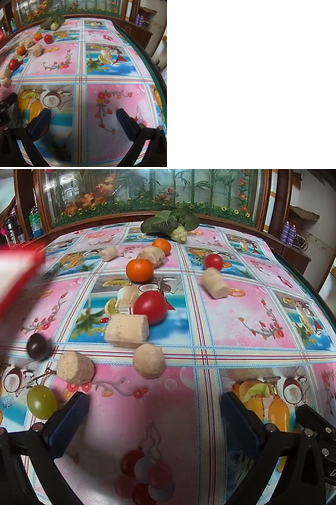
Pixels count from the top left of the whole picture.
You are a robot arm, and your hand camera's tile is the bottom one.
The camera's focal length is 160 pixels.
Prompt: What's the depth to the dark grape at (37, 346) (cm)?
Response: Maybe 10.6 cm.

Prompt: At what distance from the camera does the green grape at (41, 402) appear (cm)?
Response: I'd say 7.7 cm.

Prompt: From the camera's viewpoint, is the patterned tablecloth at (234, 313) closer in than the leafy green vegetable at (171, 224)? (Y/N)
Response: Y.

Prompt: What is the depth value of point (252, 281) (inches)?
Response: I'd say 9.2 in.

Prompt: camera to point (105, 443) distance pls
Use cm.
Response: Looks like 8.3 cm.

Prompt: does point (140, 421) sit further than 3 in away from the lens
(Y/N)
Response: Y.

